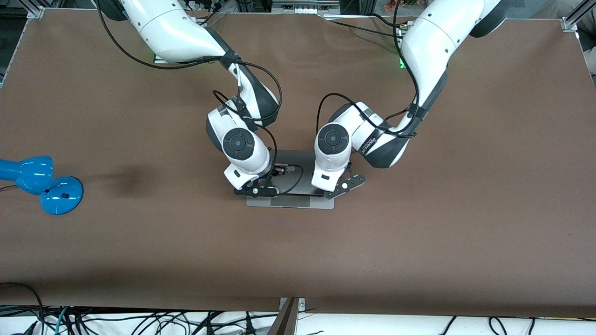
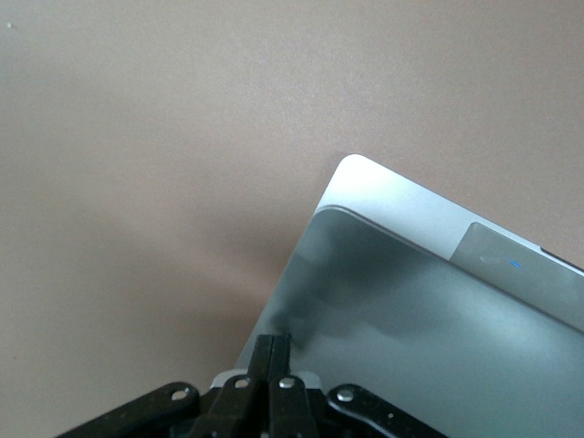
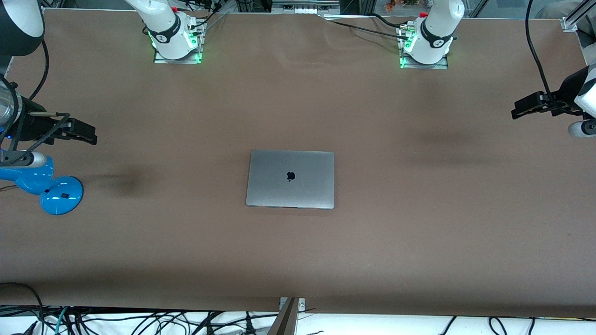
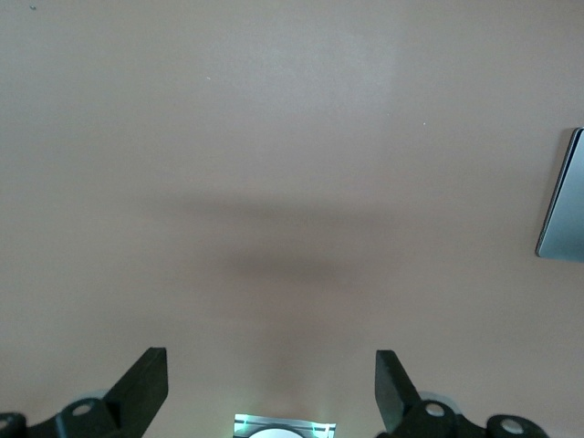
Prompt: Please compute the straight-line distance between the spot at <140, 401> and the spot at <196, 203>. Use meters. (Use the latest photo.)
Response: The distance is about 0.465 m.

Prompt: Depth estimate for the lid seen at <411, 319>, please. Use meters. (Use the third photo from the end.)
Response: Roughly 0.216 m.

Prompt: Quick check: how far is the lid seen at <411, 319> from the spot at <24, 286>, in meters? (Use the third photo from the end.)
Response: It's about 0.266 m.

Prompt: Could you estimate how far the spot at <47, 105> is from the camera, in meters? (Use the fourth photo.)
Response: 0.530 m from the camera.

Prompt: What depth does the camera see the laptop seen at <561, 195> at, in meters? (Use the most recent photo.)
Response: I'd estimate 0.552 m.

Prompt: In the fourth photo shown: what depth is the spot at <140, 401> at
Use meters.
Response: I'd estimate 0.124 m.

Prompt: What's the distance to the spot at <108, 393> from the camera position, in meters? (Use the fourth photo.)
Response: Its depth is about 0.113 m.

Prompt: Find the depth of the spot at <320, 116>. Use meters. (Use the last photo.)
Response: Its depth is about 0.531 m.

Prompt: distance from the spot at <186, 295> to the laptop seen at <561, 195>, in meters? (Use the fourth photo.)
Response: Close to 0.632 m.

